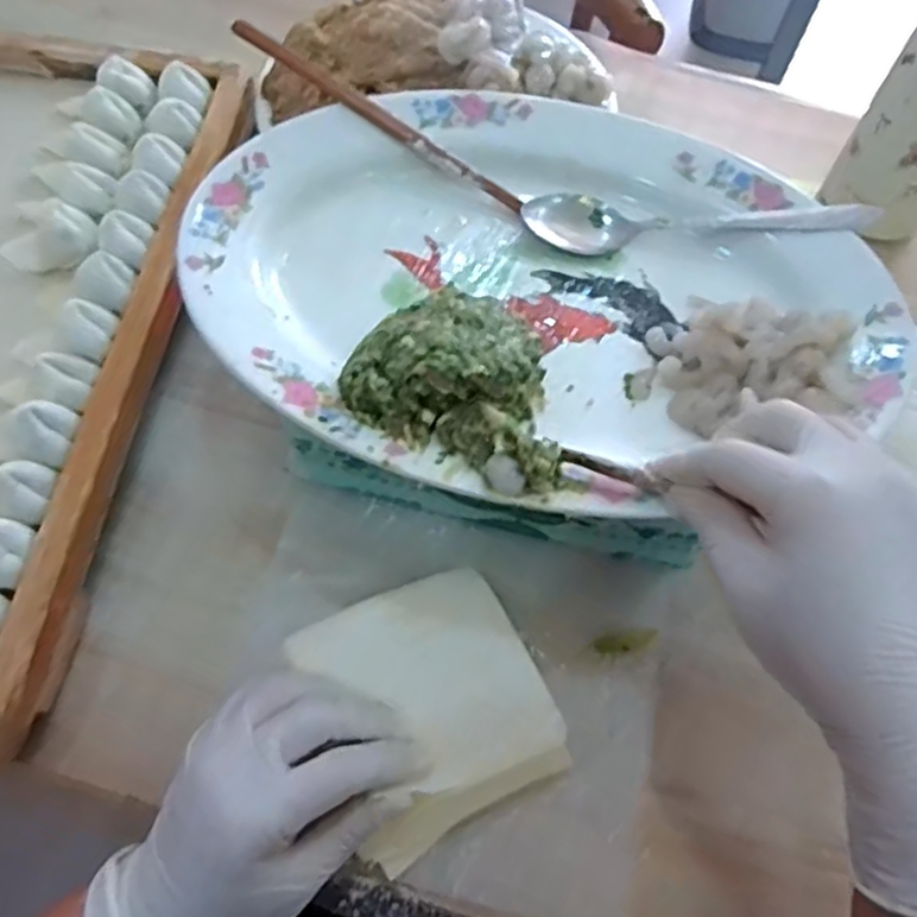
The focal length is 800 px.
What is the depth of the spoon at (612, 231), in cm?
42.1
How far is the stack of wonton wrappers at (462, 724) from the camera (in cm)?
37.6
